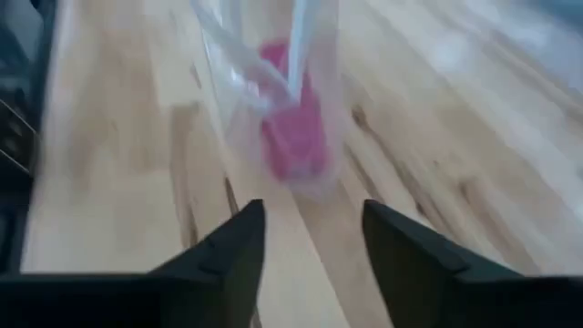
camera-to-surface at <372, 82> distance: 33.9 cm
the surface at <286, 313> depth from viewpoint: 18.8 cm
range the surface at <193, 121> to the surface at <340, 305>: 20.1 cm
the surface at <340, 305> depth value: 19.3 cm
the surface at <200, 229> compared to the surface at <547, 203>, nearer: the surface at <200, 229>
